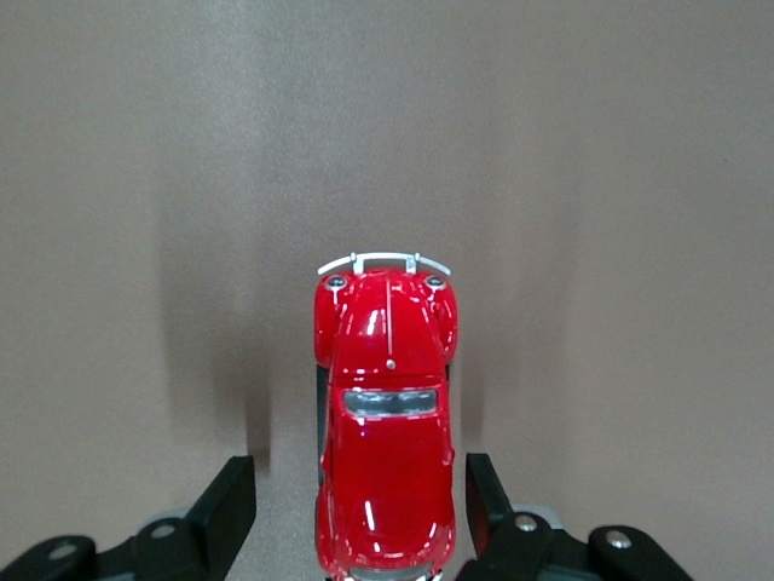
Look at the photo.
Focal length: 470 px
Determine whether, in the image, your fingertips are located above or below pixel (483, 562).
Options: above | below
above
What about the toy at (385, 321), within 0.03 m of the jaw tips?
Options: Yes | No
No
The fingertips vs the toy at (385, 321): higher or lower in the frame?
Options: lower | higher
lower
